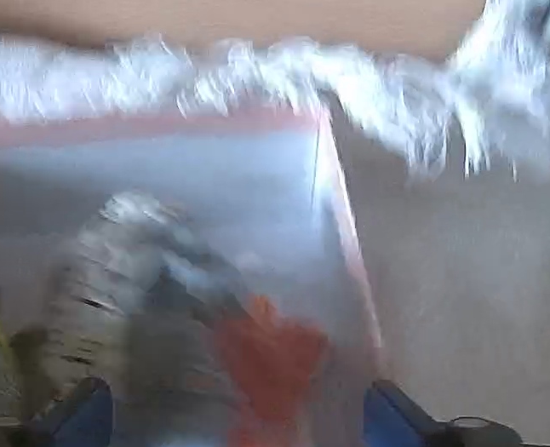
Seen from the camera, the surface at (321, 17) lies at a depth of 10.6 in.
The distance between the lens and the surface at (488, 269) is 10.0 in.
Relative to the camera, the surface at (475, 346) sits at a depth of 9.3 in.
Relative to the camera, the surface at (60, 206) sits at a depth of 10.3 in.
